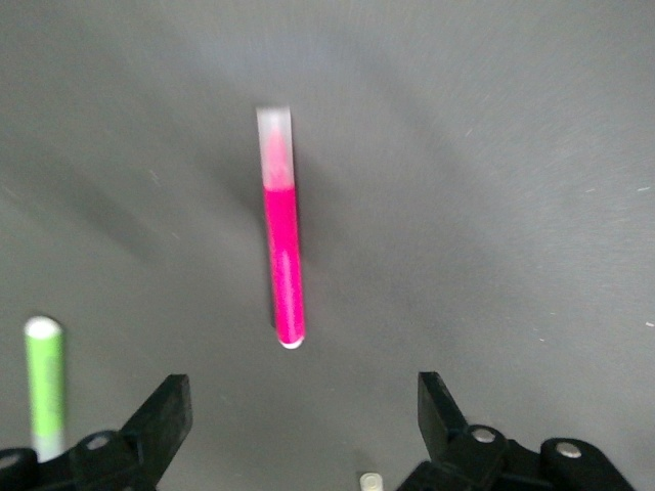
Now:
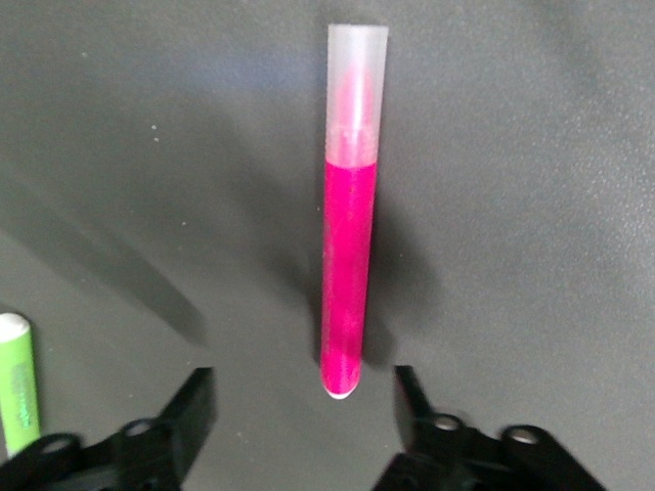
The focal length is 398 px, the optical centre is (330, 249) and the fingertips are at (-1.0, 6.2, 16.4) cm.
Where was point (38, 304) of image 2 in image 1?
[66, 307]
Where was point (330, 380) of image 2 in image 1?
[283, 333]
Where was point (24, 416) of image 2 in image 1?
[52, 400]
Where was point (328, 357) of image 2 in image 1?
[279, 316]
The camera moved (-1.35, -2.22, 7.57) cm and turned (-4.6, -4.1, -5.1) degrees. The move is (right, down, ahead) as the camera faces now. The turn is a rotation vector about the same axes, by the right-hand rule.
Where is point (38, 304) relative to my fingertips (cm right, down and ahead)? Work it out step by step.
Match in image 1: (66, 307)
Lens distortion: small
Corrected for the turn = (66, 307) rotated by (4.6, 4.1, 5.1) degrees = (104, 252)
Shift in x = 104 - 38 = 66 px
Pixels from centre = 104 - 330 = -226 px
Depth = (focal length * move right - pixels from centre * move ahead) / shift = (398 * (-1.35) - (-226) * 7.57) / 66 = (-537.3 - (-1710.82)) / 66 = 1173.52 / 66 = 17.8 cm
Right of the camera ~ -13.3 cm
Down from the camera ~ 2.5 cm
Offset = (right, down, depth) - fingertips = (-13.3, 2.5, 17.8) - (-1.0, 6.2, 16.4) = (-12.3, -3.7, 1.4) cm
Between the fingers? no
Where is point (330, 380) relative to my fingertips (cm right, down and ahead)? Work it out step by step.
Match in image 1: (283, 333)
Lens distortion: small
Corrected for the turn = (283, 333) rotated by (4.6, 4.1, 5.1) degrees = (306, 297)
Shift in y = 297 - 380 = -83 px
Pixels from centre = 297 - 249 = 48 px
Depth = (focal length * move down - pixels from centre * move ahead) / shift = (398 * (-2.22) - 48 * 7.57) / (-83) = (-883.56 - 363.36) / (-83) = -1246.92 / (-83) = 15.0 cm
Right of the camera = (x - centre x) * depth / focal length = (330 - 330) * 15.0 / 398 = 0.0 cm
Down from the camera = (y - centre y) * depth / focal length = (380 - 249) * 15.0 / 398 = 4.9 cm
Offset = (right, down, depth) - fingertips = (0.0, 4.9, 15.0) - (-1.0, 6.2, 16.4) = (1.0, -1.3, -1.4) cm
Between the fingers? maybe
